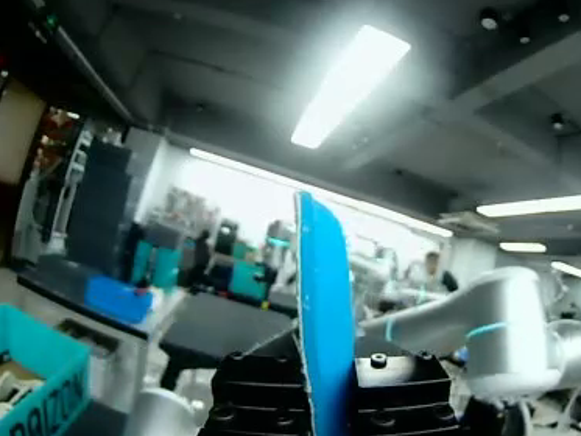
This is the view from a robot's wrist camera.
Query: Tell me how far into the scene point [184, 418] sits, measured from the camera.
Result: 1.3 ft
Query: i need the depth for point [443, 148]
Result: 14.3 ft
Query: Find the distance between point [524, 91] and the camera.
Result: 8.2 ft
Query: Determine whether point [519, 78] or point [254, 78] is closer to the camera.
Result: point [519, 78]
Query: Which sits closer to the camera, point [492, 358] or point [492, 432], in this frame?
Result: point [492, 358]
Query: Between point [524, 91] and point [519, 78], how far is it?
Result: 2.7 ft
Query: what is distance between point [184, 418] and point [254, 78]
Result: 14.9 ft
Query: How far is point [492, 432] to point [443, 148]?
Result: 12.8 ft
